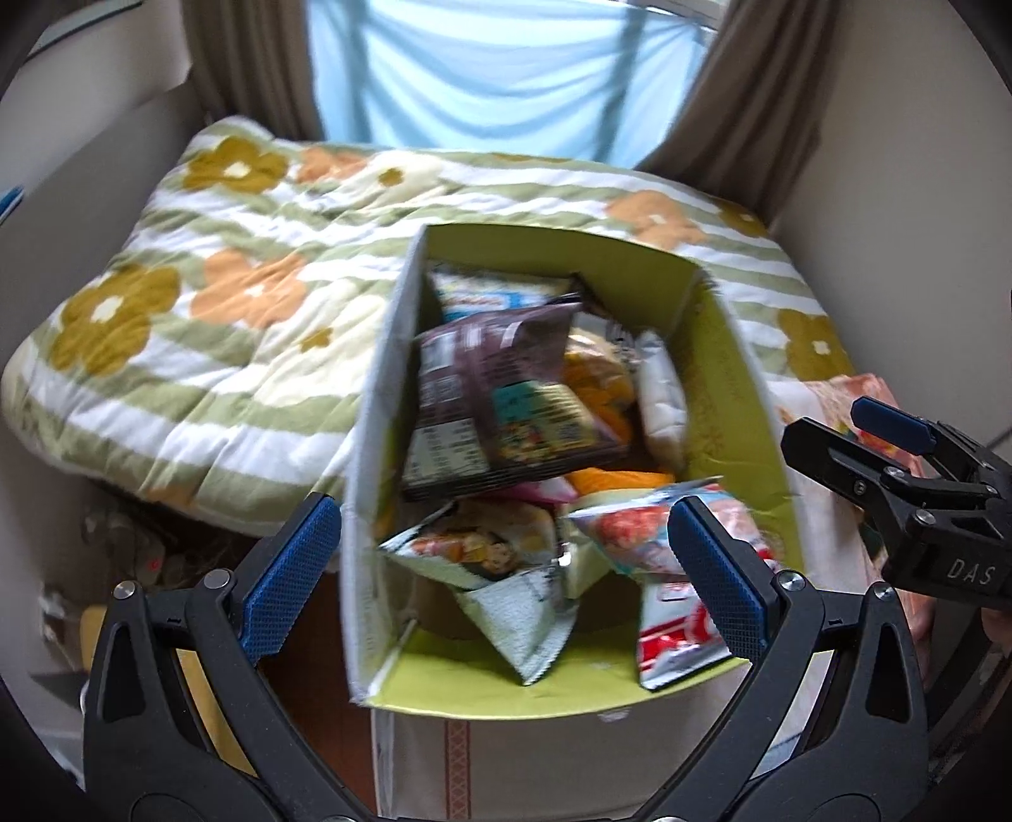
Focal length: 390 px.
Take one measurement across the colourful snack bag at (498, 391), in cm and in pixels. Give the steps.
True span ≈ 9.8 cm
Opposite edges: (481, 313), (518, 483)
Span in pixels = √((518 - 481)² + (483 - 313)²) = 174 px
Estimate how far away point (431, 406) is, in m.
0.20
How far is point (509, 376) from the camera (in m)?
0.20
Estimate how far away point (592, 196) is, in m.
0.96
